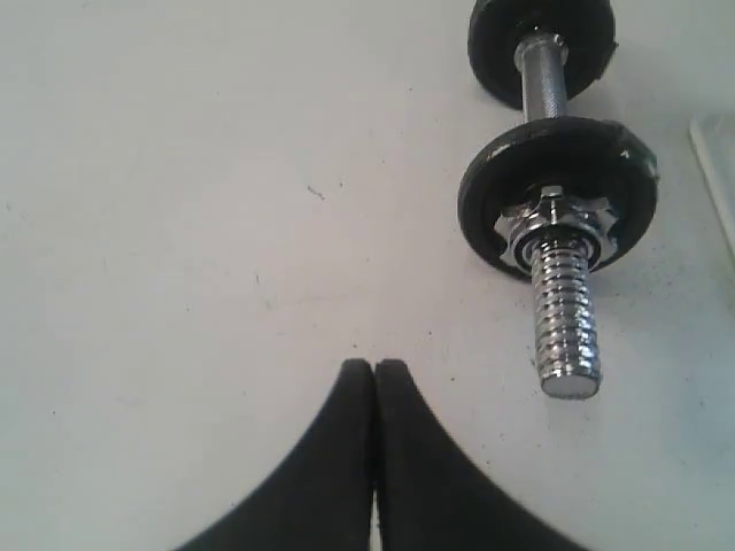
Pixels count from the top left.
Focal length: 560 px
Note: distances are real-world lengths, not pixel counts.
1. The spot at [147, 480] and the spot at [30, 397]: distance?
Around 5.9 cm, point to point.
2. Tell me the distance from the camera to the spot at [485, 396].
Somewhere near 25.2 cm.
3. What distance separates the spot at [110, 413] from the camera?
The spot at [110, 413] sits about 22.5 cm away.
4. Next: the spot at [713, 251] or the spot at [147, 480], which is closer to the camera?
The spot at [147, 480] is in front.
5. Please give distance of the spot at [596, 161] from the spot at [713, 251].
I'd say 13.3 cm.
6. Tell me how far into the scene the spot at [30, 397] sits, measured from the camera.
Estimated at 22.5 cm.
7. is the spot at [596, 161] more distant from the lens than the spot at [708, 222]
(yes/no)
no
